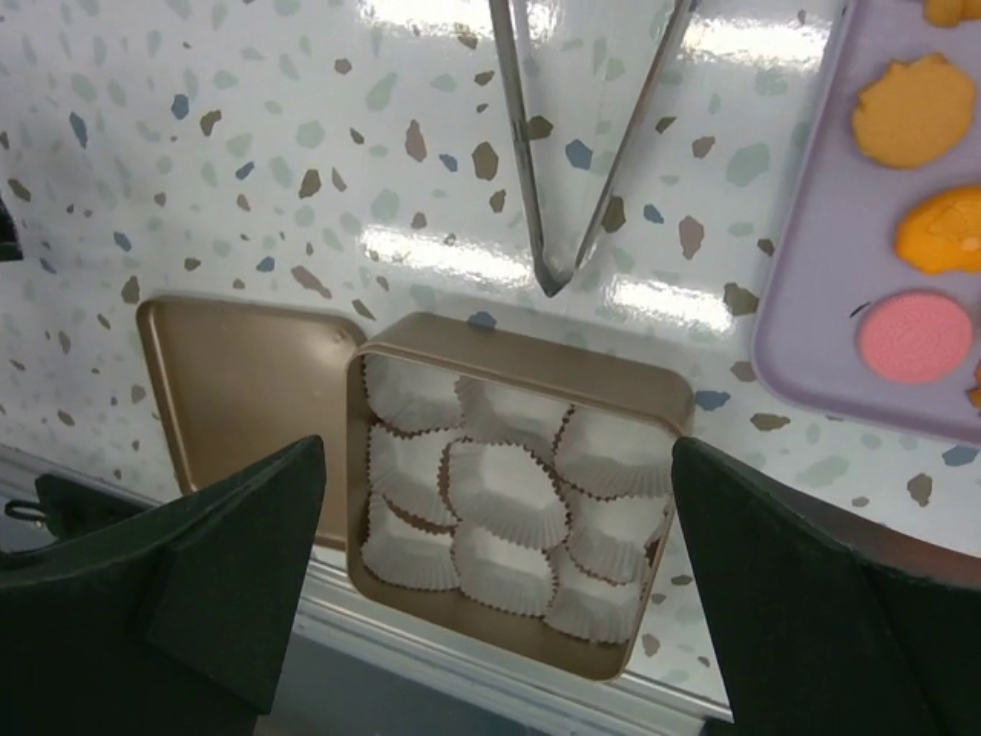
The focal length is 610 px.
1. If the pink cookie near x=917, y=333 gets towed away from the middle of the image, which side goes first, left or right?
right
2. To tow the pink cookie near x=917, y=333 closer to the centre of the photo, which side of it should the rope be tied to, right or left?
left
